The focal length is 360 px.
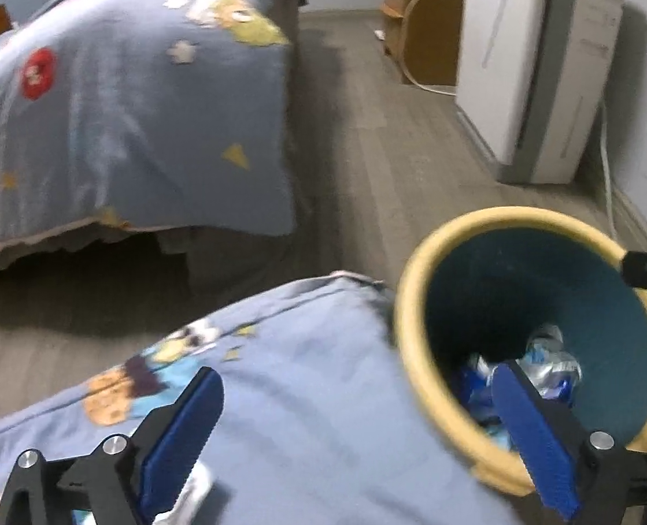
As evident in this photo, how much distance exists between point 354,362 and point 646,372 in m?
0.267

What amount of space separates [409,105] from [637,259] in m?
1.079

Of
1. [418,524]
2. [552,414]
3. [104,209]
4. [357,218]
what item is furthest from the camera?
[357,218]

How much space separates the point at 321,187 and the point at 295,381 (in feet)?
1.969

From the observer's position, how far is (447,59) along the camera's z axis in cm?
110.4

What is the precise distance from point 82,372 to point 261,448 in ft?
1.663

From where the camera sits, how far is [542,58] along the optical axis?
0.516 metres

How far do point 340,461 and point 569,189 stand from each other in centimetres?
87.2

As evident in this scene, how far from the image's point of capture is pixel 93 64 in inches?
12.73

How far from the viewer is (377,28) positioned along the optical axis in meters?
1.961

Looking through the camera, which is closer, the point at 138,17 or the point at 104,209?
the point at 138,17

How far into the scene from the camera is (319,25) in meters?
2.118

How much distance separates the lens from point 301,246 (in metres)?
0.671

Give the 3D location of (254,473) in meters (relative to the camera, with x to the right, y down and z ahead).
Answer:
(-0.050, 0.141, 0.207)

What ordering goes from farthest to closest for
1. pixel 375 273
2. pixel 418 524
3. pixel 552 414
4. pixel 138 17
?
pixel 375 273, pixel 138 17, pixel 418 524, pixel 552 414

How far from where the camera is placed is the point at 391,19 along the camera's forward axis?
1170mm

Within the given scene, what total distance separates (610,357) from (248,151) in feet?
1.501

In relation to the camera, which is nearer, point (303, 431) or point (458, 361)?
point (303, 431)

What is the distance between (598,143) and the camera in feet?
2.122

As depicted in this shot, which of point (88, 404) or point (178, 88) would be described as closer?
point (88, 404)

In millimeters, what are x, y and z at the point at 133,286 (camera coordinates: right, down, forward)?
(-384, 45, 644)

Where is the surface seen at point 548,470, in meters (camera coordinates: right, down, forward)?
(0.053, 0.051, 0.062)

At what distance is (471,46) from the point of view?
0.759 metres
